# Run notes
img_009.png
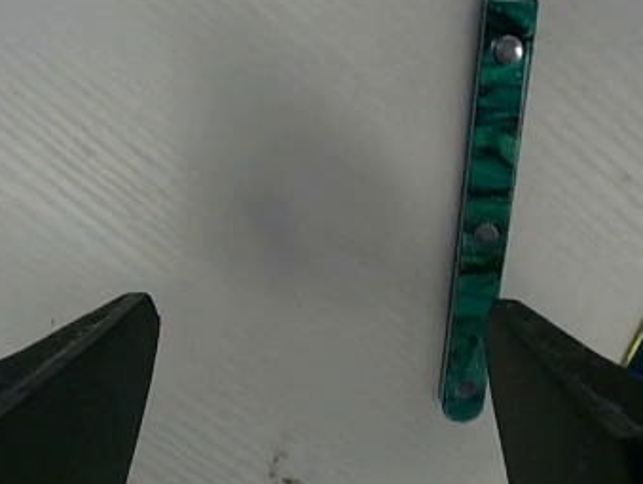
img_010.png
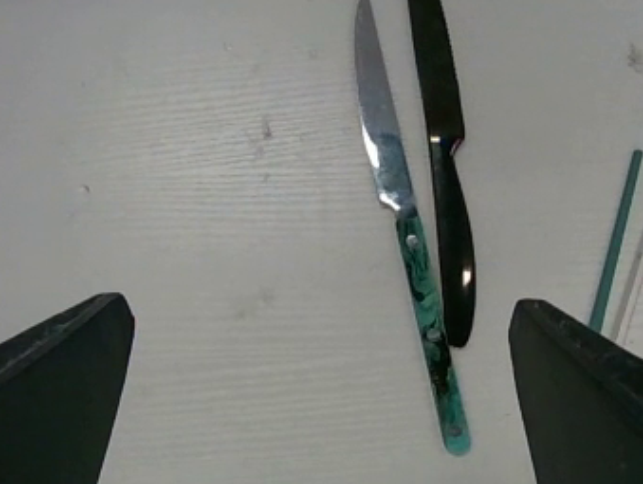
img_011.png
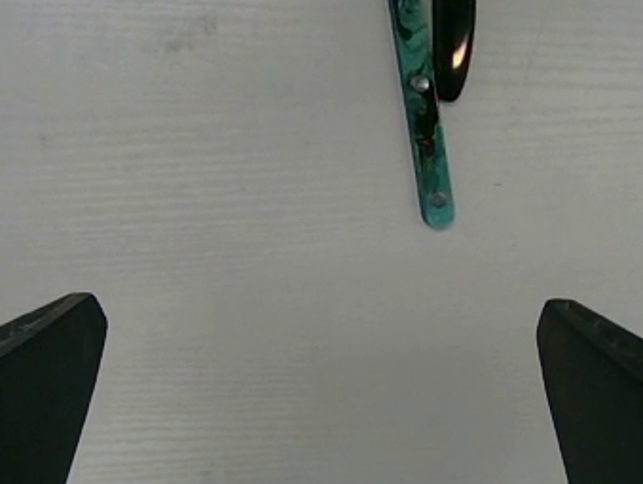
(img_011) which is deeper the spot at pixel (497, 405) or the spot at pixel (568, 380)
The spot at pixel (497, 405)
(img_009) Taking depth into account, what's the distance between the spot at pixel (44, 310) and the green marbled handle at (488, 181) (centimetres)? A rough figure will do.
12 cm
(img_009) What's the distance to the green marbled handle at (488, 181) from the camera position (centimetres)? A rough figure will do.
18 cm
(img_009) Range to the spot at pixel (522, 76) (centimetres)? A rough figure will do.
17 cm
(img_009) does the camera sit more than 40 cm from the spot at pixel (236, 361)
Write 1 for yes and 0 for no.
0
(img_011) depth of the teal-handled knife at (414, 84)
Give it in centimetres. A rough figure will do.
28 cm
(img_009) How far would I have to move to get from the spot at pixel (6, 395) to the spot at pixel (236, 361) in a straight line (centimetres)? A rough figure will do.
11 cm
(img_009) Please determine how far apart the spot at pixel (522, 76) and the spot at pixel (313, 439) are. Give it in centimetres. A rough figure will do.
12 cm
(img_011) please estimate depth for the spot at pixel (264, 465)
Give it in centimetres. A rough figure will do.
31 cm
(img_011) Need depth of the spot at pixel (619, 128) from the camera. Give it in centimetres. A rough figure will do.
30 cm
